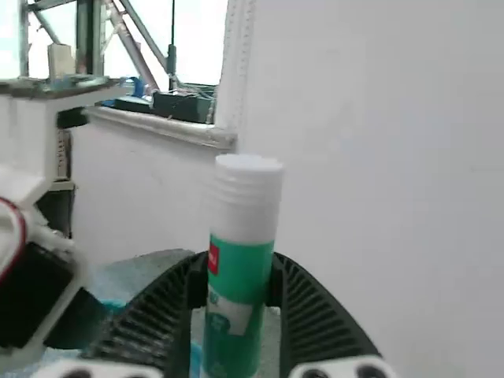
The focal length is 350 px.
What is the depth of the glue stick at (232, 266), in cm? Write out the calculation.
Real size ≈ 2.0 cm
Edges: (208, 264), (270, 270)
Apparent size = √((270 − 208)² + (270 − 264)²) = 62 px
Distance from the camera = focal length × real size ÷ apparent size = 350 × 2.0 ÷ 62 = 11.3 cm
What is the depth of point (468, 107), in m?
0.382
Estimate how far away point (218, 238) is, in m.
0.111
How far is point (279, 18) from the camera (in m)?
0.544
